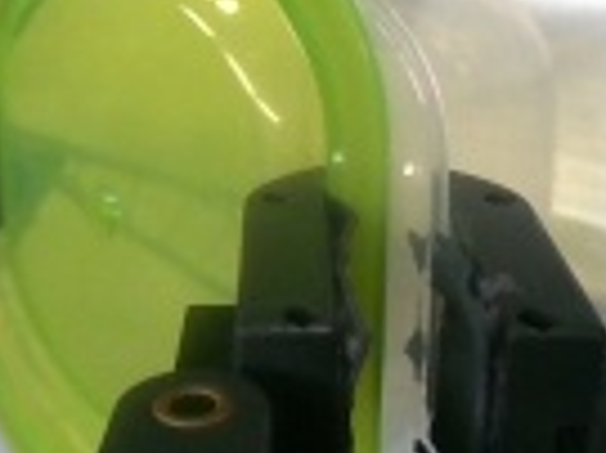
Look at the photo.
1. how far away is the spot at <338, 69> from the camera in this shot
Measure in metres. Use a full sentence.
The z-distance from the camera to the spot at <338, 69> is 0.11 metres.
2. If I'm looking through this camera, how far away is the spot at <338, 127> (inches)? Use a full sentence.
The spot at <338, 127> has a depth from the camera of 4 inches.
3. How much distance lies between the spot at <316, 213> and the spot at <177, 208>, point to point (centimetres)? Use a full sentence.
A straight line from the spot at <316, 213> to the spot at <177, 208> would be 5 centimetres long.
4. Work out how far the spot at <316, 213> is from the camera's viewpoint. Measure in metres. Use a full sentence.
The camera sees the spot at <316, 213> at a depth of 0.10 metres.
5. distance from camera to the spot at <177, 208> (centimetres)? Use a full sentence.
The camera is separated from the spot at <177, 208> by 14 centimetres.
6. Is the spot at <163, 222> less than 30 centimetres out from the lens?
yep
